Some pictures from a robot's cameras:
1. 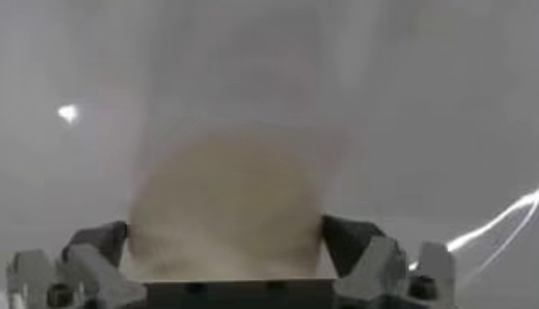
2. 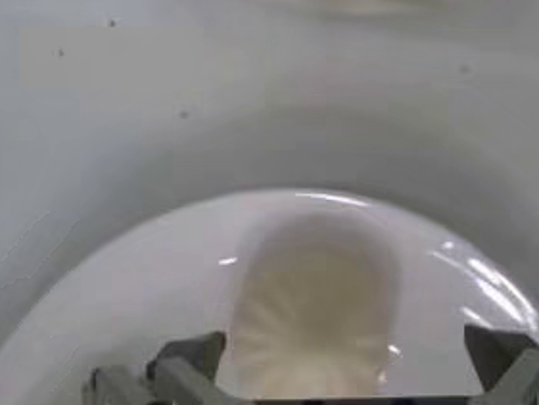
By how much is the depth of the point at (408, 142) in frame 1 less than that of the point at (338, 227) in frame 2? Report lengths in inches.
2.2in
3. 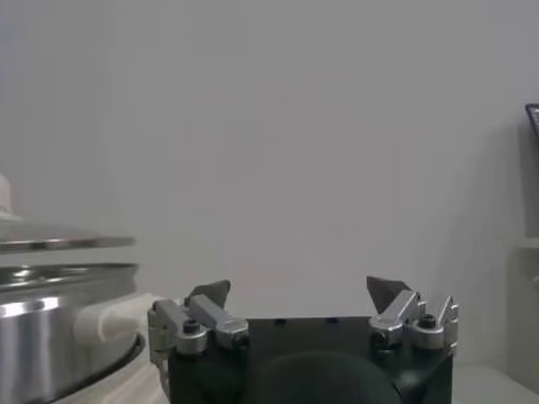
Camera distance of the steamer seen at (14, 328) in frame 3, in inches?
8.5in
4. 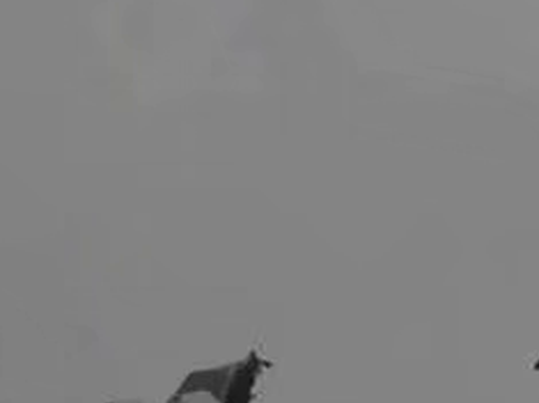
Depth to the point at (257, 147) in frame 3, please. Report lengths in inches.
26.0in
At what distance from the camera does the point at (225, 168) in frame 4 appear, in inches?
24.5in
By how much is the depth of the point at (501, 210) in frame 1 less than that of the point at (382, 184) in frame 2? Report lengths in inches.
2.4in
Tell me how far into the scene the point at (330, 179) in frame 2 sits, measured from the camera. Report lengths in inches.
13.0in
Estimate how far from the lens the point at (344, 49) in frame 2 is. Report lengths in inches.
13.3in
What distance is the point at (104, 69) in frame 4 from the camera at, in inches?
24.6in
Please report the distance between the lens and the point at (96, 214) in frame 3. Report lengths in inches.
25.5in
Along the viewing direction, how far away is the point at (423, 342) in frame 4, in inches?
24.4in
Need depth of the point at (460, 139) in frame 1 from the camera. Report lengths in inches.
10.2in
